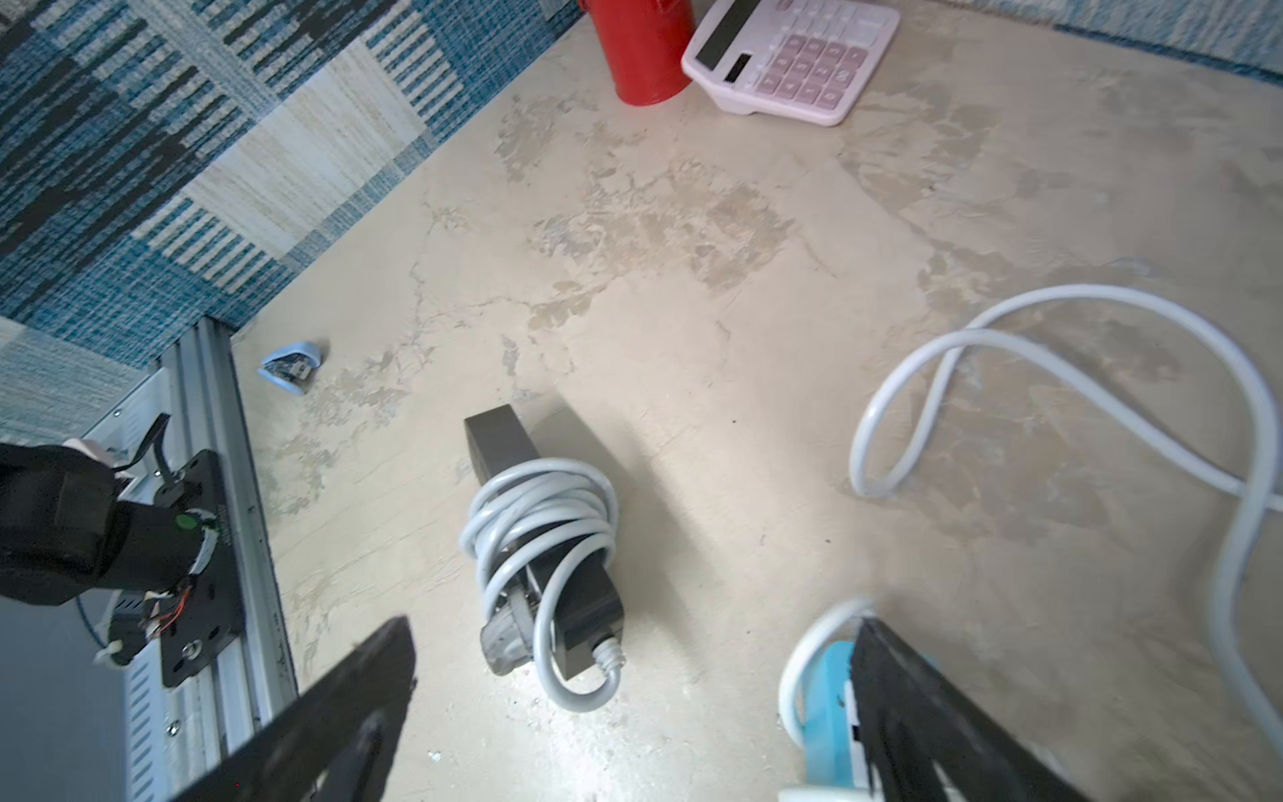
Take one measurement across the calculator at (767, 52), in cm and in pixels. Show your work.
Actual size: about 15.3 cm
Opposite edges: (690, 42), (874, 67)
Apparent size = sqrt((874 - 690)^2 + (67 - 42)^2) = 186 px
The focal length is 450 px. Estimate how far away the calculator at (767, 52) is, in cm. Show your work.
Distance from the camera = focal length * actual size / apparent size = 450 * 15.3 / 186 = 37.0 cm
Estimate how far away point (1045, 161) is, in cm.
29.2
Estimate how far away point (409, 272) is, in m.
0.471
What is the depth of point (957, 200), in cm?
30.1
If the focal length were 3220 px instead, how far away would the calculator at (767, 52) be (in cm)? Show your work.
Distance from the camera = focal length * actual size / apparent size = 3220 * 15.3 / 186 = 264.9 cm
